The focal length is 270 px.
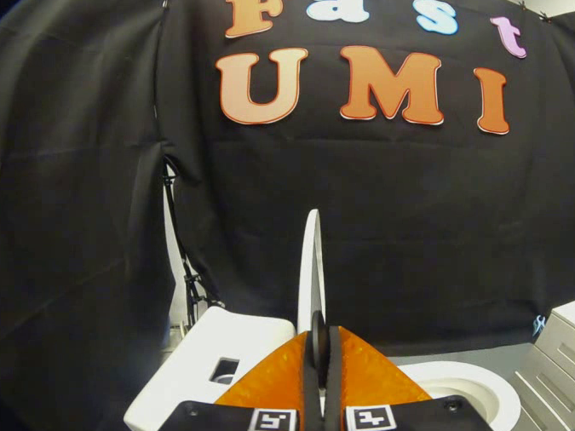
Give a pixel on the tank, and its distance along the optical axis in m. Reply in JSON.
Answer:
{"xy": [212, 364], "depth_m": 0.437}

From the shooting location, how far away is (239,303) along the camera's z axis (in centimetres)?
135.5

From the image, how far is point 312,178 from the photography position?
1.031 m

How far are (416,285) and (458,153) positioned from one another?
0.698 meters

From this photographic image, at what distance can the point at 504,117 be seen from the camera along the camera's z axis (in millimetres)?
813

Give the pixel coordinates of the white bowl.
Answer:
[494, 398]

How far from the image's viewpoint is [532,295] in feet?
3.227

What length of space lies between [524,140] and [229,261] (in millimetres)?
1520

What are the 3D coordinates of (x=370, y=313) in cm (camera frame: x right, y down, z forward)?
(39.1, 54.4, 120.4)

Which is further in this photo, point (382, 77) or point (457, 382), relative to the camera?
point (382, 77)

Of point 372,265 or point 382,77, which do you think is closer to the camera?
point 382,77

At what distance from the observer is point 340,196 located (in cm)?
103.6

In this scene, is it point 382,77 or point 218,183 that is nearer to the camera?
point 382,77

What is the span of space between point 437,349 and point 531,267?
797 mm

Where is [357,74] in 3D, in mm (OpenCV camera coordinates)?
(242, -603, 867)

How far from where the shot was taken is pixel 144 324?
3.275 feet

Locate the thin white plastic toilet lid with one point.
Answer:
[312, 271]

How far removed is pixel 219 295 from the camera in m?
1.329

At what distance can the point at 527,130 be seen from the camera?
80.4 cm

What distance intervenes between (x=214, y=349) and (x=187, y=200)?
2.675 ft
